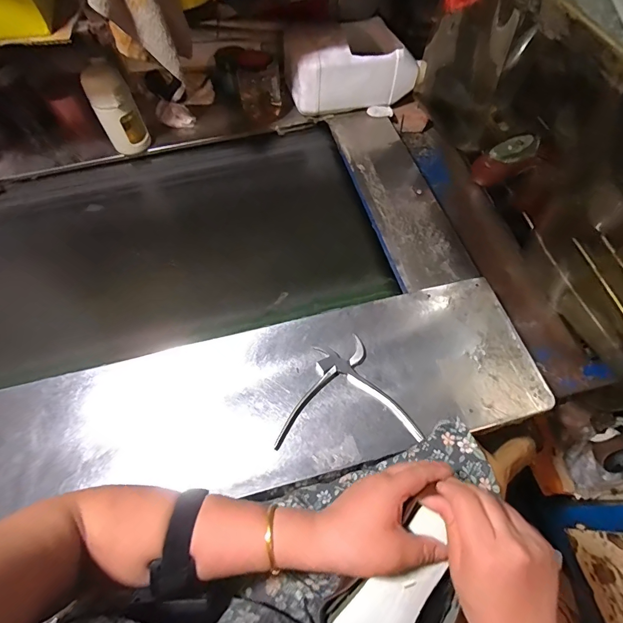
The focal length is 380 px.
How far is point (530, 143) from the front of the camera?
76.8 centimetres

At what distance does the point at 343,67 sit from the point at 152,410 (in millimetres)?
734

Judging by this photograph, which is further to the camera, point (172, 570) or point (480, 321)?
point (480, 321)

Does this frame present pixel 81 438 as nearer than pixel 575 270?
Yes

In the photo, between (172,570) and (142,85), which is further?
(142,85)

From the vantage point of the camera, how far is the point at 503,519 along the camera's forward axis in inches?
11.80

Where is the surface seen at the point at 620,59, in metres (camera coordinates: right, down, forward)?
(0.360, -0.294, 0.436)

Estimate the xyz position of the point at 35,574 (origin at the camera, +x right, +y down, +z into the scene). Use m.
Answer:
(-0.175, 0.168, 0.249)

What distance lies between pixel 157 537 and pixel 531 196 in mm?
894

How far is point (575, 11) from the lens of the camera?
18.57 inches

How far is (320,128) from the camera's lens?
33.68 inches

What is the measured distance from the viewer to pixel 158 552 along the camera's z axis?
0.317 m

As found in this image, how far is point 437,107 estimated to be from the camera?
86.7 cm

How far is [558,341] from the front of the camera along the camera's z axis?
637mm

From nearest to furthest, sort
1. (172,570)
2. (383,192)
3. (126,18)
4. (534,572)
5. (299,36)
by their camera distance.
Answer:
(534,572) → (172,570) → (126,18) → (383,192) → (299,36)

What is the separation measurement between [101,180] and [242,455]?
635 mm

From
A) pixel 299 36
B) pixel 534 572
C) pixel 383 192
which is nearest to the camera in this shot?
pixel 534 572

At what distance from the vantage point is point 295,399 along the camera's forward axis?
0.545 m

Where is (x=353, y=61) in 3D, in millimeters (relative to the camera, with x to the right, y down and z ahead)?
(87, -508, 773)

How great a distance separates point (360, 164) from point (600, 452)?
2.776 ft

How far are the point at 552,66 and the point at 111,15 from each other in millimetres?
641

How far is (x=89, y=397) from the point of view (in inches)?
21.48

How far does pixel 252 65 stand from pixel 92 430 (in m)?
0.708
